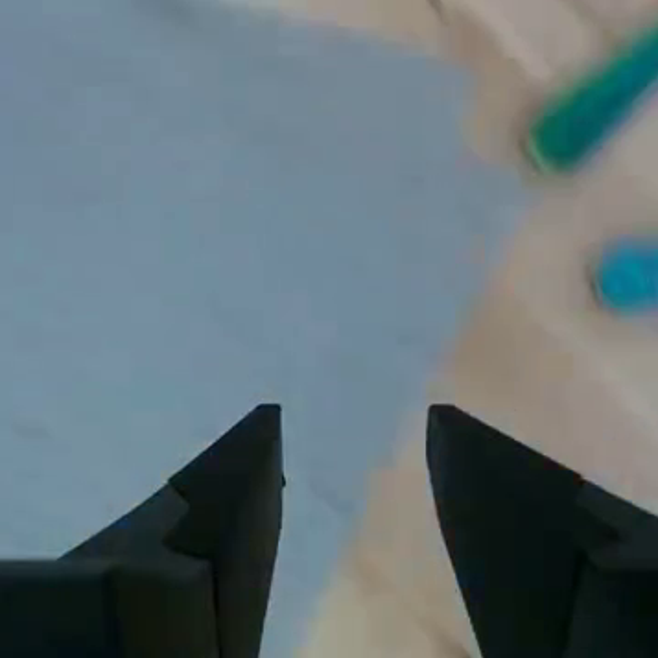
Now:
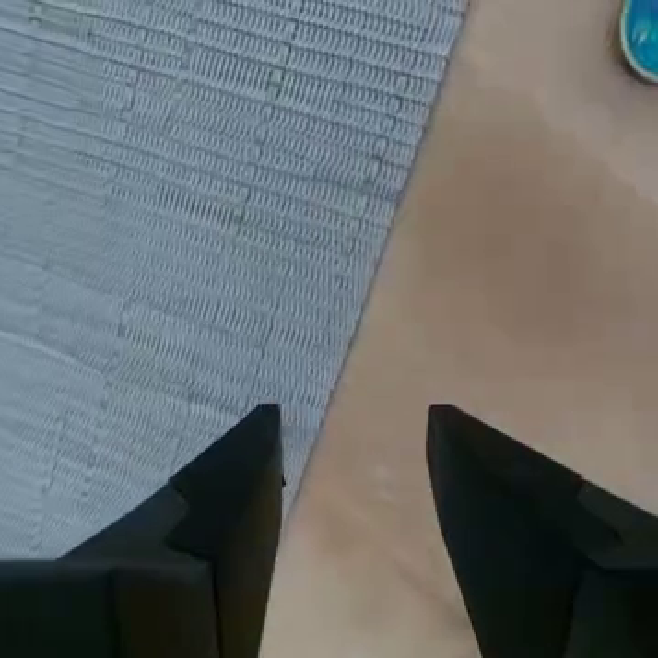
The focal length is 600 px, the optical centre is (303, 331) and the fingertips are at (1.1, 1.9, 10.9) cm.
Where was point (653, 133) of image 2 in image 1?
[612, 335]
